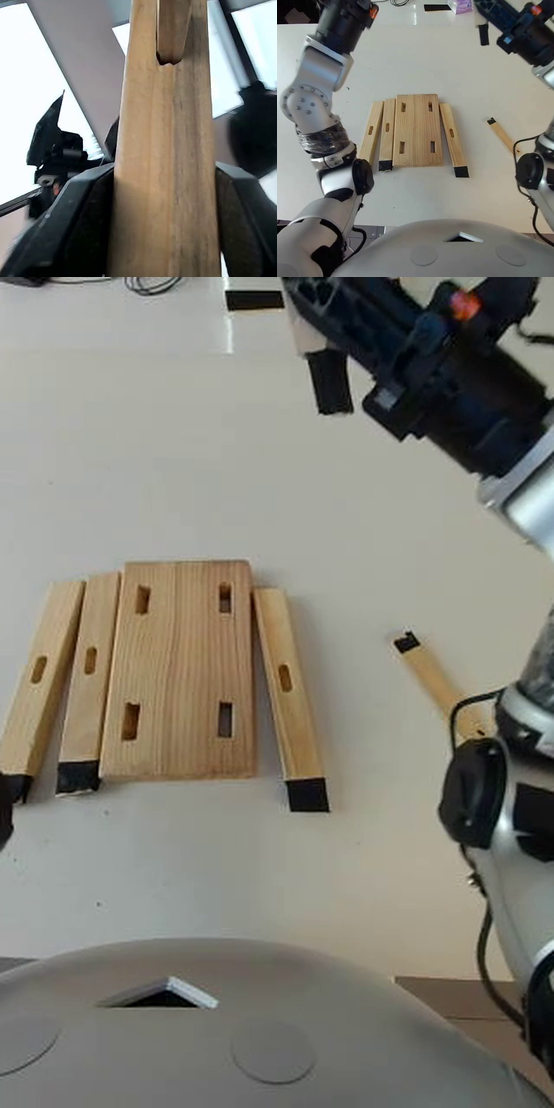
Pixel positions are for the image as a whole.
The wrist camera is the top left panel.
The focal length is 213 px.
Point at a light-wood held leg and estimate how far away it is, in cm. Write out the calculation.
Pixel: (165, 102)
Endpoints: (117, 144), (213, 144)
Apparent size = 213 − 117 = 96 px
Physical size ≈ 3.9 cm
Depth = focal length × physical size / apparent size = 213 × 3.9 / 96 = 8.7 cm
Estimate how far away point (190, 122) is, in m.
0.09
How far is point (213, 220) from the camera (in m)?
0.08
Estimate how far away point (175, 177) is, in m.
0.08
